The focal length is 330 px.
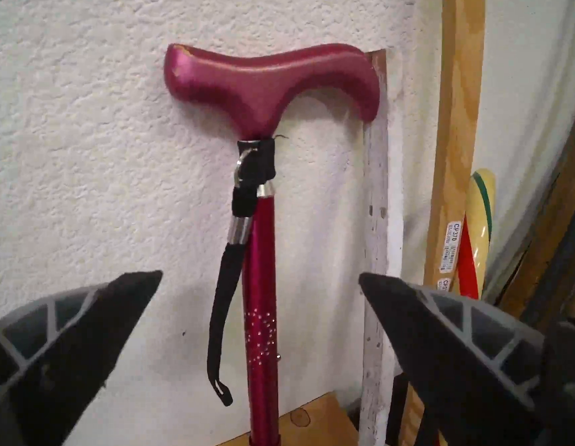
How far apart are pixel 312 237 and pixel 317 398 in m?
0.331

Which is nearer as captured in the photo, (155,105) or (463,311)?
(463,311)

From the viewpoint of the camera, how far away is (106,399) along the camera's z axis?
0.234m

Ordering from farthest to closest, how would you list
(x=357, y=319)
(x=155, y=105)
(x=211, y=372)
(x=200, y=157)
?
1. (x=357, y=319)
2. (x=211, y=372)
3. (x=200, y=157)
4. (x=155, y=105)

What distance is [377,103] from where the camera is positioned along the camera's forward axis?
18.3cm

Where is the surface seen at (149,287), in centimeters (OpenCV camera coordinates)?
(-4.8, 2.3, 11.1)

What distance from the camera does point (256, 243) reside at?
165 mm

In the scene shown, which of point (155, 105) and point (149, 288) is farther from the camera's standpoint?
point (155, 105)

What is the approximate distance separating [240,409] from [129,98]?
35.7 cm

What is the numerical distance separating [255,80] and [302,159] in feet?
0.256

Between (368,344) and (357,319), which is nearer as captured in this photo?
(368,344)

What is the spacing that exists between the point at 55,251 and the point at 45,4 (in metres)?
0.116

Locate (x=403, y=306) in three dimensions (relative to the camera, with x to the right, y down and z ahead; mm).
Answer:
(33, 24, 94)

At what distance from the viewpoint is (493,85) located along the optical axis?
0.963ft

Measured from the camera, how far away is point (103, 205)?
0.153m

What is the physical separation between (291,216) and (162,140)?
0.358 ft

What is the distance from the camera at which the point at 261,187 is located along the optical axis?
0.153 meters

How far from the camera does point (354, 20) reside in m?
0.173

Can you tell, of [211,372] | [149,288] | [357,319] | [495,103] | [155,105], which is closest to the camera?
[149,288]

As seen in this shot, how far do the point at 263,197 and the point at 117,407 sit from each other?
0.227 metres

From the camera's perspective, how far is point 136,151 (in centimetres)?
14.8

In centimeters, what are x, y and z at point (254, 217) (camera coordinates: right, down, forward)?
(-1.6, -0.2, 16.0)

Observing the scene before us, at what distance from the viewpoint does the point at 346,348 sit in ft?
1.392
